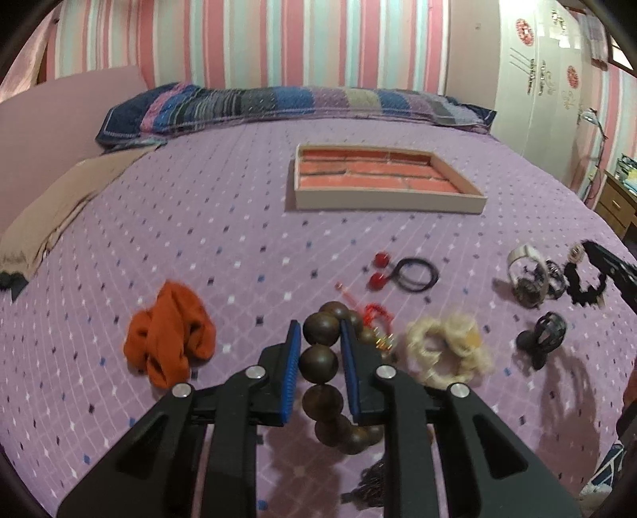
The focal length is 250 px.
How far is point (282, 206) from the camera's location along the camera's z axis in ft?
1.198

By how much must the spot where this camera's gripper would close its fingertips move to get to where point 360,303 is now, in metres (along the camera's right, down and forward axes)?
(0.039, 0.005, 0.095)

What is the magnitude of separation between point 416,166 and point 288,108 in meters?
0.717

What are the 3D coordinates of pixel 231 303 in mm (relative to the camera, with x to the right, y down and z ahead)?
(-82, 40, 221)

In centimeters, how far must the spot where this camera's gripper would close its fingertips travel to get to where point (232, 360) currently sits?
9.5

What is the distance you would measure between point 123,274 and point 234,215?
184 mm

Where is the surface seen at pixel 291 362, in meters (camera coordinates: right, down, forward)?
(-0.010, 0.037, 0.084)

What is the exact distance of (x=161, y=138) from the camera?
861 millimetres

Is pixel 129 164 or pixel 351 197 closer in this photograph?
pixel 351 197

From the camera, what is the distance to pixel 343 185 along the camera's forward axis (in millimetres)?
422

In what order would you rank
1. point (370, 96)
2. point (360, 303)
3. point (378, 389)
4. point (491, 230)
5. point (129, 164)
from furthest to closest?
point (370, 96) > point (129, 164) > point (491, 230) > point (360, 303) > point (378, 389)

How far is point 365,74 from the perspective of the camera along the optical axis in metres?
1.360

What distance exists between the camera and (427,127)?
3.268ft

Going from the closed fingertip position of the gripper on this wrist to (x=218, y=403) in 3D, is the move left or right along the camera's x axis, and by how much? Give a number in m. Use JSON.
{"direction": "left", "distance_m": 0.028}

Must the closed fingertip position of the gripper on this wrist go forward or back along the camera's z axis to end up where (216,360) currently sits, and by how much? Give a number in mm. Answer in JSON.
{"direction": "forward", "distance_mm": 46}

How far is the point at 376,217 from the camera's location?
1.129ft

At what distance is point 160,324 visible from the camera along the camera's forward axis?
4.96 inches

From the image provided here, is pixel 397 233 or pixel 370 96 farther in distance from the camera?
pixel 370 96

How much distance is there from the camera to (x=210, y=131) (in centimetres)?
86.9

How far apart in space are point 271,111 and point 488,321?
1092mm

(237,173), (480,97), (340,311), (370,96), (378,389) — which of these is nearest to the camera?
(378,389)

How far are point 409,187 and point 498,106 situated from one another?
4.582ft

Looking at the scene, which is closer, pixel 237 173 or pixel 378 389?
pixel 378 389

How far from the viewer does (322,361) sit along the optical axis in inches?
4.06

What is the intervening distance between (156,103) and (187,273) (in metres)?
1.280

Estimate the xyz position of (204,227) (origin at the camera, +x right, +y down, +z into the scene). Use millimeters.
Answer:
(-162, -48, 320)

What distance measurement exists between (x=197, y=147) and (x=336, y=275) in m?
0.704
